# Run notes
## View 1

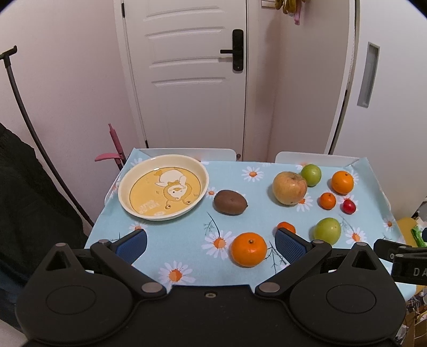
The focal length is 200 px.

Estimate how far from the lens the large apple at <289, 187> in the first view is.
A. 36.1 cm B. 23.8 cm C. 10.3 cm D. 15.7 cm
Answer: A.
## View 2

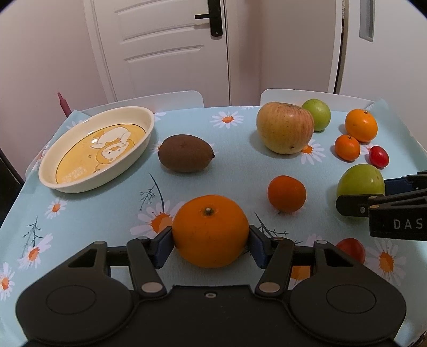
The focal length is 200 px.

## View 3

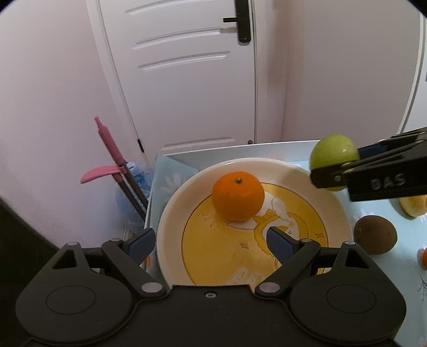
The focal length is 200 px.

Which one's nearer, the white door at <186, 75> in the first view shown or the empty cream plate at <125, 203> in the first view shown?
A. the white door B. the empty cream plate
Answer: B.
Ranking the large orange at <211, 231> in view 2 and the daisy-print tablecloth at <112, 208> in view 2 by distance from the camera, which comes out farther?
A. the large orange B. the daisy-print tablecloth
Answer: B.
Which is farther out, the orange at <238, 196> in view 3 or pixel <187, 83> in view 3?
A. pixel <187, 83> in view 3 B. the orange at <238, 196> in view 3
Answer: A.
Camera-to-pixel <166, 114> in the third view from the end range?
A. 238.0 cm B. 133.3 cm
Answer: B.
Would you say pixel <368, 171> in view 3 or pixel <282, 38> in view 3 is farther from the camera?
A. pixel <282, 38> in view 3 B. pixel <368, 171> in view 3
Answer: A.
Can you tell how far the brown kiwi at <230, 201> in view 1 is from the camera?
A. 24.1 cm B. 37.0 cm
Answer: B.
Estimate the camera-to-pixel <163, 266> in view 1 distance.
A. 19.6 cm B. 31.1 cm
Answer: B.
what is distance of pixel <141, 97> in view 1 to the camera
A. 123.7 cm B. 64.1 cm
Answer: A.
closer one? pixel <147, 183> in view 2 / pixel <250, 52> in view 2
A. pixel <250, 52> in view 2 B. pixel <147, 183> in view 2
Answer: B.
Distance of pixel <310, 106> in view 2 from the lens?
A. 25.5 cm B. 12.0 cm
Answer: A.
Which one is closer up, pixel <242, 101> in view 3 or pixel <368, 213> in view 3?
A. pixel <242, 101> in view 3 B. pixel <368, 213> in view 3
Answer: B.
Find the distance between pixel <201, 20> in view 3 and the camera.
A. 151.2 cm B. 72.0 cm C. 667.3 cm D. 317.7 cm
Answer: B.
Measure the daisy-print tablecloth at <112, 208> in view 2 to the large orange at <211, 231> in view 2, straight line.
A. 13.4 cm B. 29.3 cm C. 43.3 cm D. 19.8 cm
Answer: A.
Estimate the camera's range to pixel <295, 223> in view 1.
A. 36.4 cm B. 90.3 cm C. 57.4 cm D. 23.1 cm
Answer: A.
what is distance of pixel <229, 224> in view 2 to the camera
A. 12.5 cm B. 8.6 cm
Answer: A.
